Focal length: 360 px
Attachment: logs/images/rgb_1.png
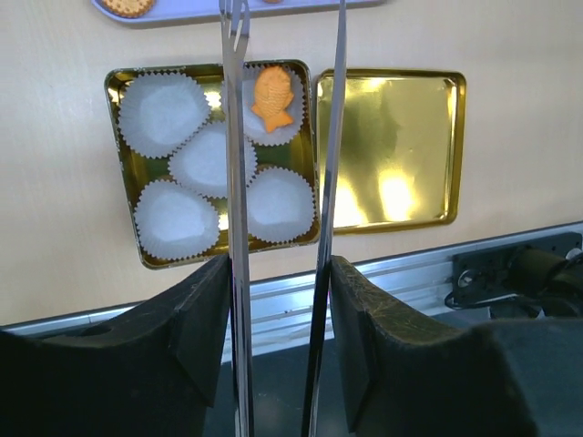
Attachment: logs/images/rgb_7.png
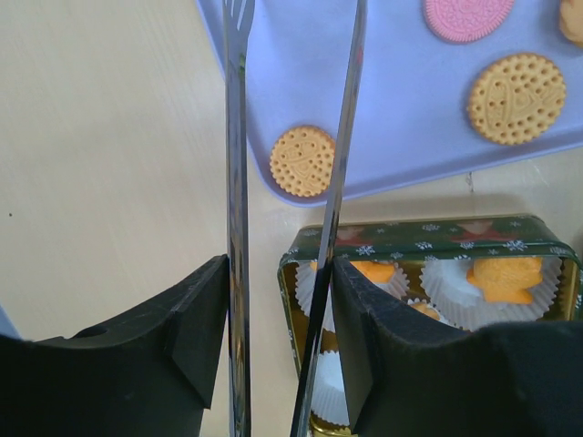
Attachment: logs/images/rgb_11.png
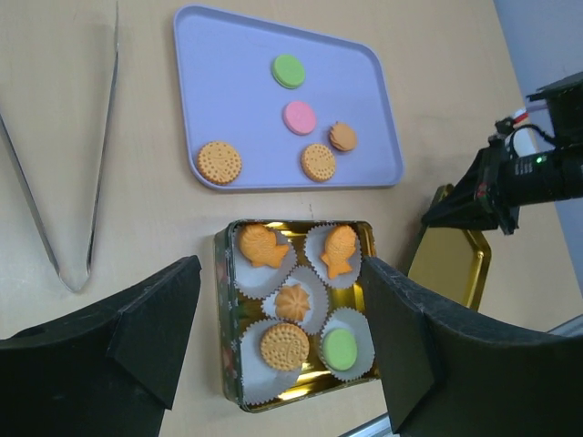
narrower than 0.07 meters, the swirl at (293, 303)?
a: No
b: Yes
b
